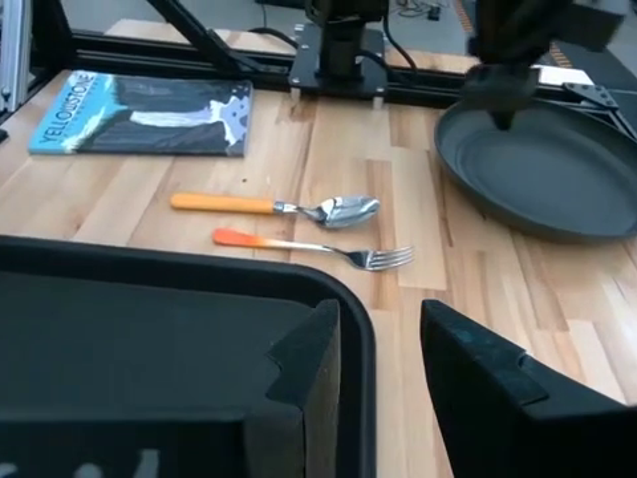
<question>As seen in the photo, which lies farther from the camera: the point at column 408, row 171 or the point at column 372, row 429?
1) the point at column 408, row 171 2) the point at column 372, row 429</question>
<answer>1)</answer>
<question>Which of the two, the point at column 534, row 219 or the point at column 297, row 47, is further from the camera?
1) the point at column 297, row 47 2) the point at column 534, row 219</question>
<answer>1)</answer>
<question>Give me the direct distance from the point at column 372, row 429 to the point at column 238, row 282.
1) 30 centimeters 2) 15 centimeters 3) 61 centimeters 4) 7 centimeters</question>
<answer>2)</answer>
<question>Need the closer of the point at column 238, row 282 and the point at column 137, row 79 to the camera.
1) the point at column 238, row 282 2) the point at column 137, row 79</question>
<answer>1)</answer>
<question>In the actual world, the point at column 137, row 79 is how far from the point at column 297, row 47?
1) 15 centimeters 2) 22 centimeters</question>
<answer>2)</answer>
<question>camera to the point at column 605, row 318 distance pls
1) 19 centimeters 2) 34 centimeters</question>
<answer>2)</answer>
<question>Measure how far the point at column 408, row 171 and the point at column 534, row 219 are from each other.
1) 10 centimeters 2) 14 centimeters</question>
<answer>2)</answer>
